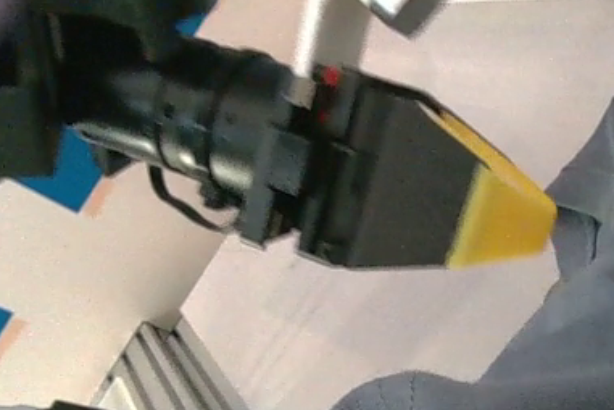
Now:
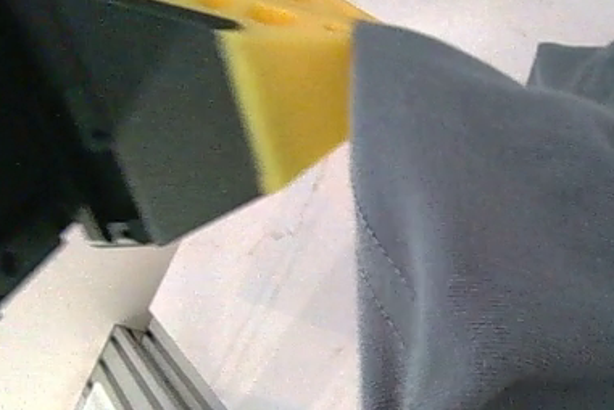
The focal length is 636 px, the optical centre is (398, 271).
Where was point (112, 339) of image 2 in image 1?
[137, 336]
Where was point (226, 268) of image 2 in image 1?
[265, 279]
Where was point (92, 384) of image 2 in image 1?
[113, 379]
